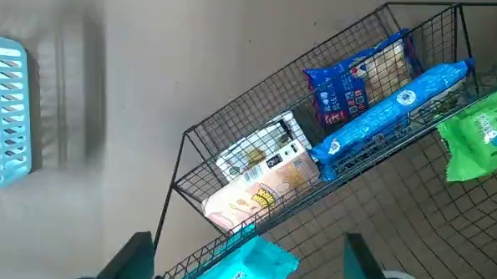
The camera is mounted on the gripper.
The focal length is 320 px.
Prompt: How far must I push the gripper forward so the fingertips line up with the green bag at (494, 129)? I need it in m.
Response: About 0.065 metres.

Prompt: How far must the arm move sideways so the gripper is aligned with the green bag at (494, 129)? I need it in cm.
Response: It comes to 15.9 centimetres to the right.

